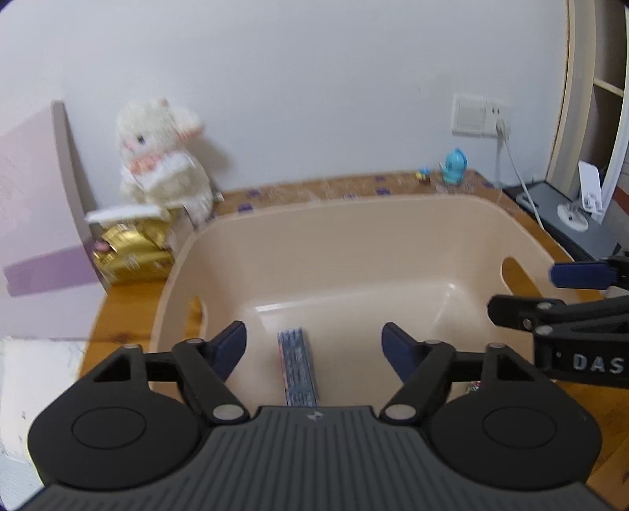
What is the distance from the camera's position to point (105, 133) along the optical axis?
425mm

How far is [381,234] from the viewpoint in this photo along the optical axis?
0.292 m

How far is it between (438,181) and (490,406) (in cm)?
58.2

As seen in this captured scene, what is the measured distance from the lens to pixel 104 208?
521mm

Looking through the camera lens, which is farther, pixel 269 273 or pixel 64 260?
pixel 64 260

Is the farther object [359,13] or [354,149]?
[354,149]

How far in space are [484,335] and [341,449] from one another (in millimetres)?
290

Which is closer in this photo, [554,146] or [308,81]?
[308,81]

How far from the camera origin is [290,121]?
19.65 inches

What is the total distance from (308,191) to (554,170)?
0.753 m

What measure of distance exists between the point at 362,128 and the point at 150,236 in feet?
1.393

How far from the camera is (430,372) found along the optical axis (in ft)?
0.257

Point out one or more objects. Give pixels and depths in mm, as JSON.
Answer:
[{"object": "beige basin", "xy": [354, 235], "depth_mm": 289}]

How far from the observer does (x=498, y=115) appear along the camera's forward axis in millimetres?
533

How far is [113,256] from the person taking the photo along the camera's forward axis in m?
0.348

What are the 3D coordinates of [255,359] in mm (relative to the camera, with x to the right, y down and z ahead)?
(-60, 101, 279)

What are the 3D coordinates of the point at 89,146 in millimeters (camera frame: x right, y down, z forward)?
(-456, -226, 429)

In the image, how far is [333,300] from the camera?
0.328m
